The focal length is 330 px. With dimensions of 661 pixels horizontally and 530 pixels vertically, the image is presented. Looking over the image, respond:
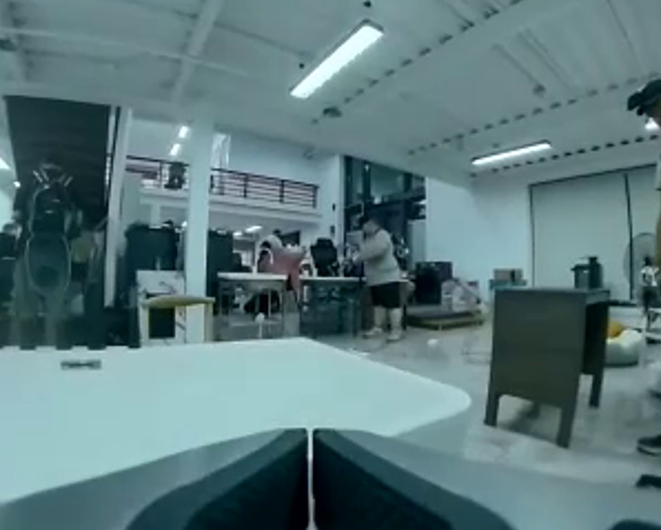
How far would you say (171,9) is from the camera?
2084mm

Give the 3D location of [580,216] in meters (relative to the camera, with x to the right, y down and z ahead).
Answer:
(4.087, -0.780, 4.817)

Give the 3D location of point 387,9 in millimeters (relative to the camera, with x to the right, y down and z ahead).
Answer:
(473, -1986, 2229)

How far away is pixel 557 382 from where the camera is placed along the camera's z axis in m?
1.400

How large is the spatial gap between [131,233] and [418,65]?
3.352 m

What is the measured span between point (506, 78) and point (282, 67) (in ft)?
7.532

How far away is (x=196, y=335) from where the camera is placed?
331.2 cm

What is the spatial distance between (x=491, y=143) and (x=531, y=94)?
43.12 inches

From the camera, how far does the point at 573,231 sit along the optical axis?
4912 millimetres

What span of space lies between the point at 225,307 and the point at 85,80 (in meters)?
2.988

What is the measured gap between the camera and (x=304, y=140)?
423.3 centimetres

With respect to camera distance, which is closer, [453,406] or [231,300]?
[453,406]

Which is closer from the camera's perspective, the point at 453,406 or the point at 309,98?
the point at 453,406

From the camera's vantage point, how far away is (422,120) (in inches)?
160.83

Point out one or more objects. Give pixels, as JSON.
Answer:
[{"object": "bathtub", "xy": [36, 404]}]

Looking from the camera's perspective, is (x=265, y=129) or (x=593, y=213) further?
(x=593, y=213)

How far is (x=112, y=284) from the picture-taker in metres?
3.107

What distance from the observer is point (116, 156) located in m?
3.583
